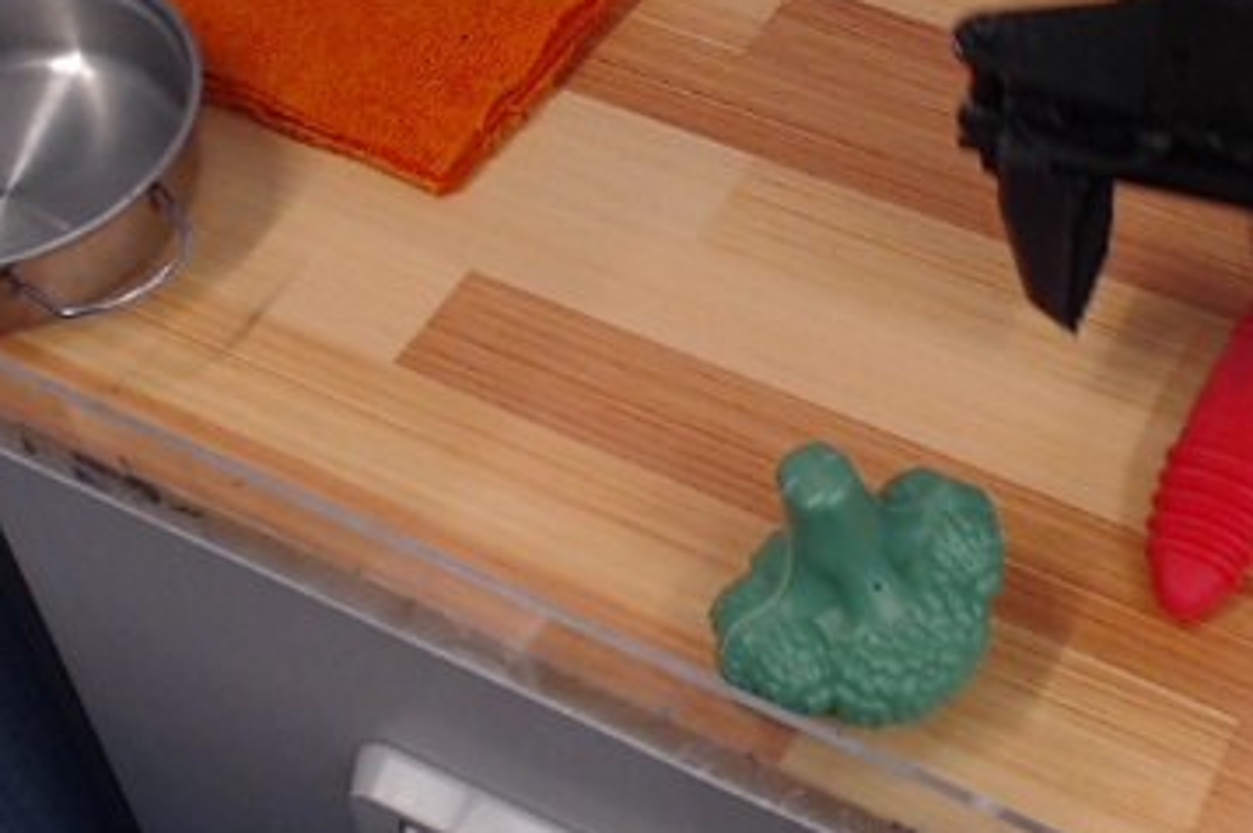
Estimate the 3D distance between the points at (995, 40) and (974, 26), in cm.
0.5
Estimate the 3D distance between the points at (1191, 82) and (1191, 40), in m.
0.01
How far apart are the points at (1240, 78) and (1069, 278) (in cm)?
6.7
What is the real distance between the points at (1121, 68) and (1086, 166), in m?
0.02
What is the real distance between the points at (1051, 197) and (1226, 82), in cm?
4.6
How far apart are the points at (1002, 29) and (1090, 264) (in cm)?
6.2
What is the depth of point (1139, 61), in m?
0.38
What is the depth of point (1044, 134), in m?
0.39
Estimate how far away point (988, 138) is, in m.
0.40
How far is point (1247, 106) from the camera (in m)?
0.36
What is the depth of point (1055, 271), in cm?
41.0
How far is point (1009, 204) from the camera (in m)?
0.40
